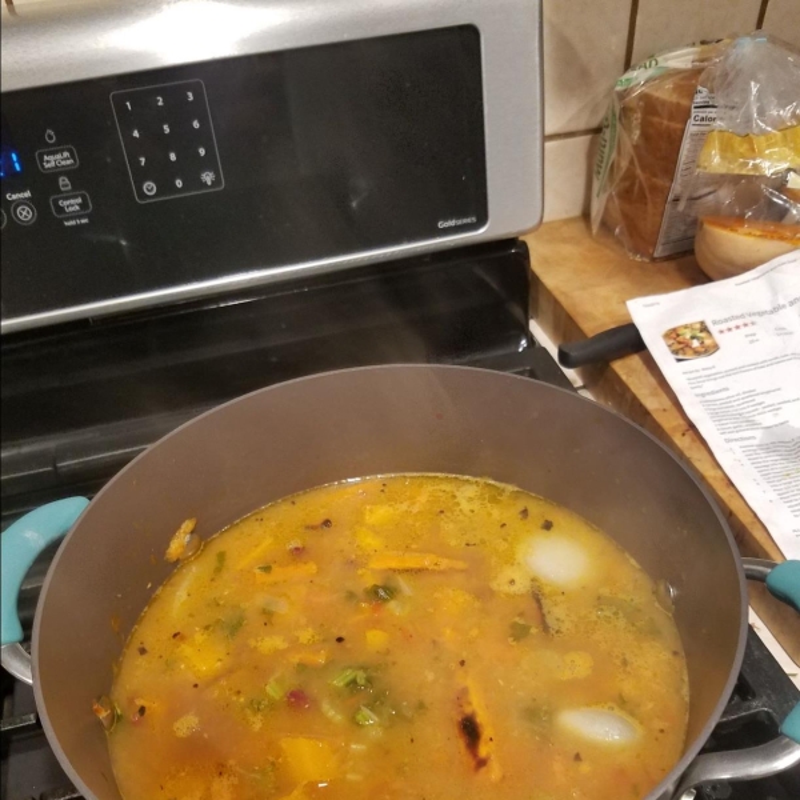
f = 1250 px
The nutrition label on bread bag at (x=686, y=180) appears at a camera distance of 26.7 inches.
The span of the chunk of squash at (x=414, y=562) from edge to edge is 0.3 inches.
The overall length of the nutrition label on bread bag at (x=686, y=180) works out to 3.7 inches.
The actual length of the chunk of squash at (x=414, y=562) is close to 1.9 inches.
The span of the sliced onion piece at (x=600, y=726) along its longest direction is 1.5 inches.
